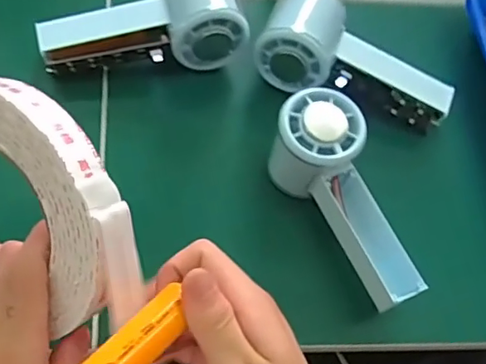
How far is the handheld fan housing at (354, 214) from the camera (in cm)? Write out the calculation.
Opposite edges: (299, 91), (382, 312)
Physical size: about 16.4 cm
Size in pixels = sqrt((382 - 299)^2 + (312 - 91)^2) = 236 px
Focal length: about 530 px
Distance from the camera = focal length * physical size / size in pixels = 530 * 16.4 / 236 = 36.8 cm
